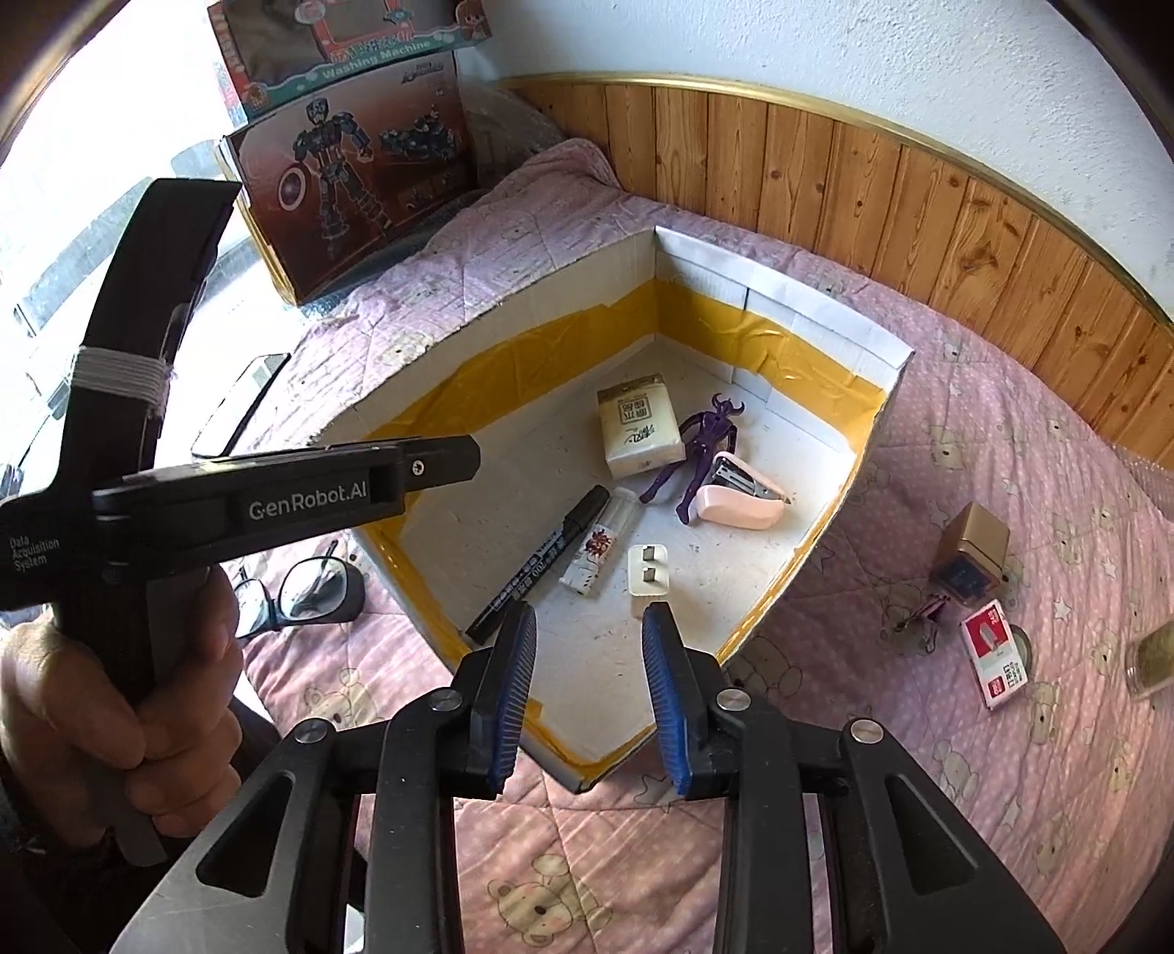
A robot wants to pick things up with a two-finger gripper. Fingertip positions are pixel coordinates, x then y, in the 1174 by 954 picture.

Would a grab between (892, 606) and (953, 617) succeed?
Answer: Yes

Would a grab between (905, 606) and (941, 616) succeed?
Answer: Yes

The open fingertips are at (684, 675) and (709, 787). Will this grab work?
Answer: No

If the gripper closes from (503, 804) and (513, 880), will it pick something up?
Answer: No

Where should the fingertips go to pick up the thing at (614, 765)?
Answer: [[588, 721], [597, 814]]

